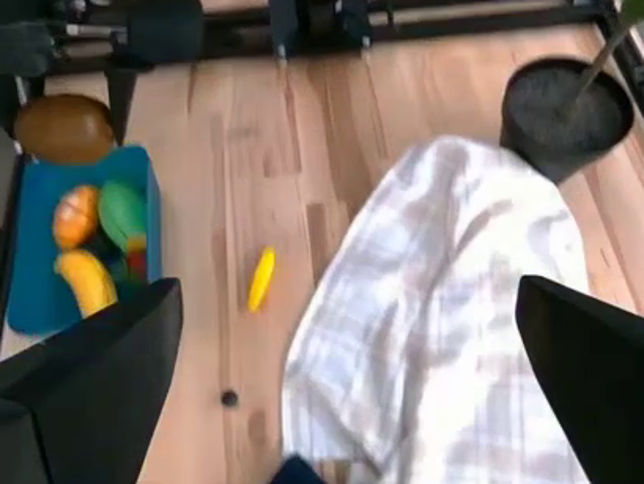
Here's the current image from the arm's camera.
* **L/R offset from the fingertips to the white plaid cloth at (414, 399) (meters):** right by 0.085
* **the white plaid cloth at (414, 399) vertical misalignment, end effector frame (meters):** down by 0.261
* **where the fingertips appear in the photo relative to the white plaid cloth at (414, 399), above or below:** above
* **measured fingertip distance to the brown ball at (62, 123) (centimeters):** 30.3
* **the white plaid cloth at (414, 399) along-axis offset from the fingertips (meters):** 0.268
